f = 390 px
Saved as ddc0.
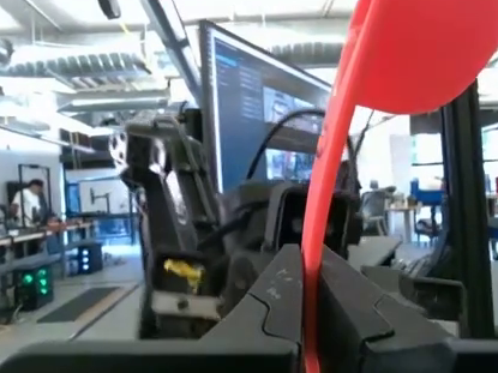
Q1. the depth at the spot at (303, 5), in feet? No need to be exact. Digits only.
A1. 14

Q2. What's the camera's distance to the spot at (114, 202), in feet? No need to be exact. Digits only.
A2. 19

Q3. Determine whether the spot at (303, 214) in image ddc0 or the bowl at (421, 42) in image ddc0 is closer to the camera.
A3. bowl at (421, 42) in image ddc0

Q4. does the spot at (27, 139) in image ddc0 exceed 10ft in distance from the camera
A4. yes

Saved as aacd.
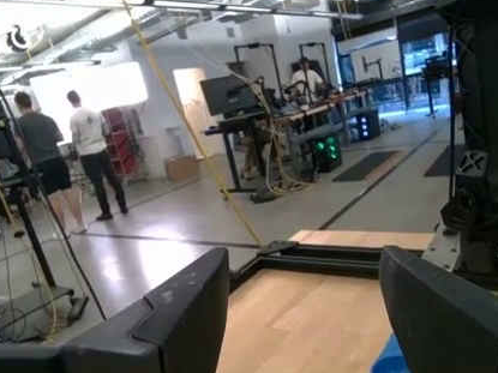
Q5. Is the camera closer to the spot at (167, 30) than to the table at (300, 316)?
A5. no

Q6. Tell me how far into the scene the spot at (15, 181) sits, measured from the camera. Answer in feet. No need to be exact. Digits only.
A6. 9

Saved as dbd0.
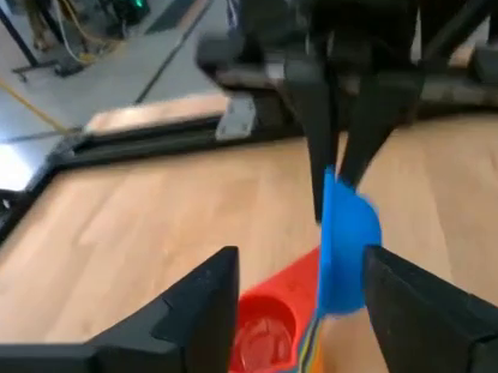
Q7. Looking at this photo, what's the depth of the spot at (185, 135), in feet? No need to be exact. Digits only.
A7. 2

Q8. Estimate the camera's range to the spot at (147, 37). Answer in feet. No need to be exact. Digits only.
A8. 14

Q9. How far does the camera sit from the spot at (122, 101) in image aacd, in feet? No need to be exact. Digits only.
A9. 18

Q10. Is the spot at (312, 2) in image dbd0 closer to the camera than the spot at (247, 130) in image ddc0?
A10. yes

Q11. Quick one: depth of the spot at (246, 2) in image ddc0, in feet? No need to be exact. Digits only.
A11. 13

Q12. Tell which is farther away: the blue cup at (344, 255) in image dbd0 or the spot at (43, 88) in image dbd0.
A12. spot at (43, 88) in image dbd0

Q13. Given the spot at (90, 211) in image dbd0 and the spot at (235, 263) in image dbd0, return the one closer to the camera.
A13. spot at (235, 263) in image dbd0

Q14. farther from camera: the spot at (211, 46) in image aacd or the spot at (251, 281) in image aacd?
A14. spot at (211, 46) in image aacd

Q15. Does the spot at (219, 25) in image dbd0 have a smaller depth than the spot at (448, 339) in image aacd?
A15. no

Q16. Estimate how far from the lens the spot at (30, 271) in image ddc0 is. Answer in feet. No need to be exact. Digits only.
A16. 15

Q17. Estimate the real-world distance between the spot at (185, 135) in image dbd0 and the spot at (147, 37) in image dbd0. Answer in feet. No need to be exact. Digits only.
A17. 13

